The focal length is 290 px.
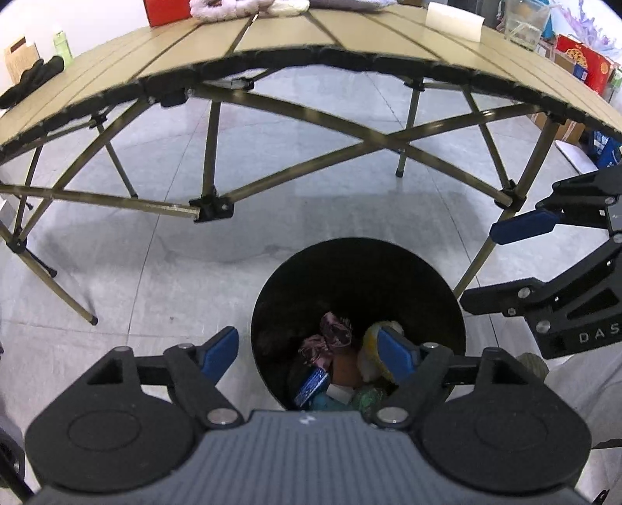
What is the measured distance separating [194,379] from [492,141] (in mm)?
469

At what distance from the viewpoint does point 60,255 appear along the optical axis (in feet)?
2.212

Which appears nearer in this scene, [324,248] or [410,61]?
[410,61]

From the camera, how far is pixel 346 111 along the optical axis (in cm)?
105.2

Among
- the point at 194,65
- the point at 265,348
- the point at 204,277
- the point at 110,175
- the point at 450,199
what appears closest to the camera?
the point at 194,65

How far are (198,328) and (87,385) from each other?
534 mm

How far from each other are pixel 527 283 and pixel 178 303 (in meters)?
0.623

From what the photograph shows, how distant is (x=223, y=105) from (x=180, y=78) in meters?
1.199

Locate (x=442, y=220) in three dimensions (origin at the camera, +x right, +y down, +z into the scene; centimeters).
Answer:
(35.8, -11.0, 71.4)

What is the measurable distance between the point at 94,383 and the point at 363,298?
1.272 ft

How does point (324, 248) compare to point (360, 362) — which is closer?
point (324, 248)

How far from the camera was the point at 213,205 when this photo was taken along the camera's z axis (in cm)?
30.9

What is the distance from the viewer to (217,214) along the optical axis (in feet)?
1.034

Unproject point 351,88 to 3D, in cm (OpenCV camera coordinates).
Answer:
(20.5, -82.2, 119.6)

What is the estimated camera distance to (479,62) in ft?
0.451

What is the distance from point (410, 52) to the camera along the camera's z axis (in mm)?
126

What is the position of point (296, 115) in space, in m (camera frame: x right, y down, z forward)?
(-0.010, -0.122, 0.221)

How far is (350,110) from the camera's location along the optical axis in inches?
41.57

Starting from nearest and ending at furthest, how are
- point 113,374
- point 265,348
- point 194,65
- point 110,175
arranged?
point 113,374
point 194,65
point 265,348
point 110,175

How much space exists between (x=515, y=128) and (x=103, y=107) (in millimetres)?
1641

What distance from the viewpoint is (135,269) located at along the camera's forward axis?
64.0cm

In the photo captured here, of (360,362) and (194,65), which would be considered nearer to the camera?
(194,65)

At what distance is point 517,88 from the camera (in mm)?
122
